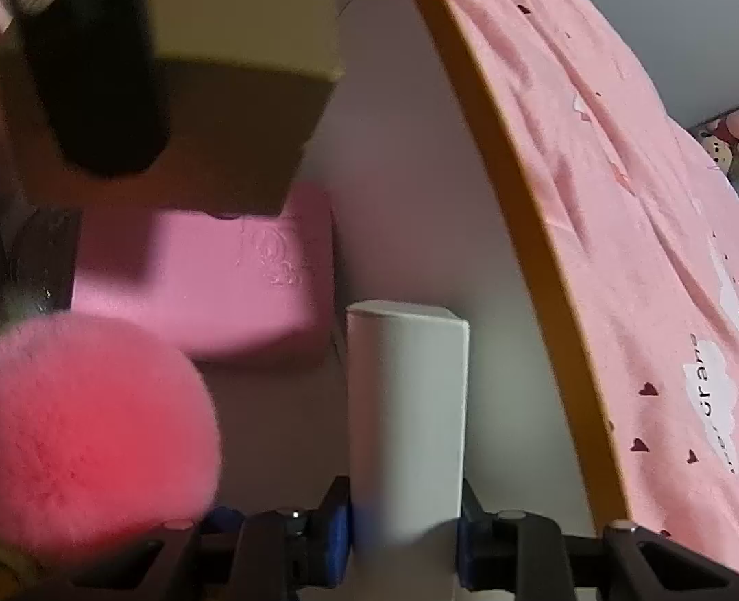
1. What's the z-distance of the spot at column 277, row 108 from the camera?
Looks like 3.3 in.
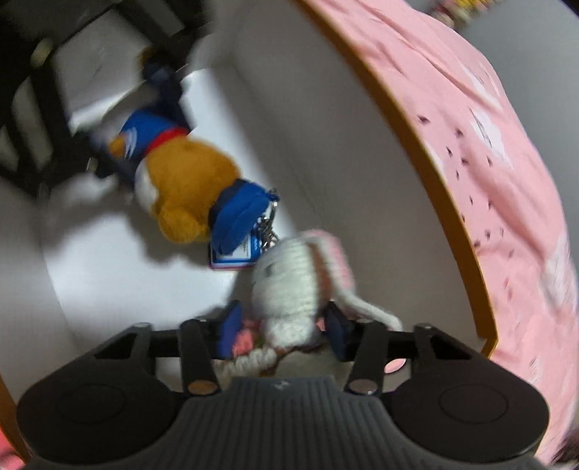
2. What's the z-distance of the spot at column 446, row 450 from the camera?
Looks like 1.3 in.
